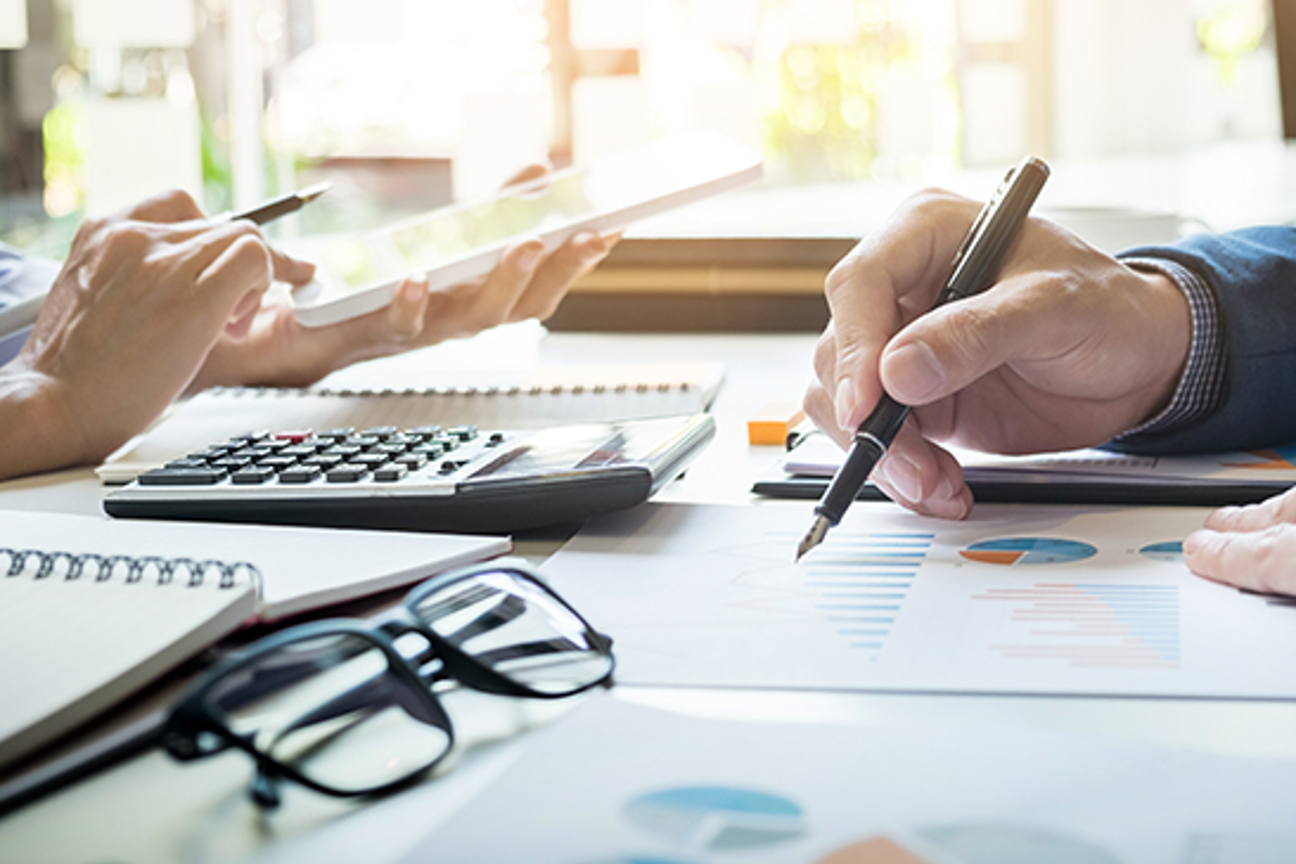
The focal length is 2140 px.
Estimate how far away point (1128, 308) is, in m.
0.665
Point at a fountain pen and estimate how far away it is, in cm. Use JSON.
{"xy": [960, 285], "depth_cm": 64.8}
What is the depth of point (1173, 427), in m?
0.687
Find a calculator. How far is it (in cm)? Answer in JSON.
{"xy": [418, 476], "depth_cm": 61.5}
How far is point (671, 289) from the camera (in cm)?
106.5
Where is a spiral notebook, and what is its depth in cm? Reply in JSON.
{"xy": [425, 405], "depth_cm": 79.8}
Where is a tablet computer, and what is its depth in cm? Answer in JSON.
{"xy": [520, 218], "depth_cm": 87.6}
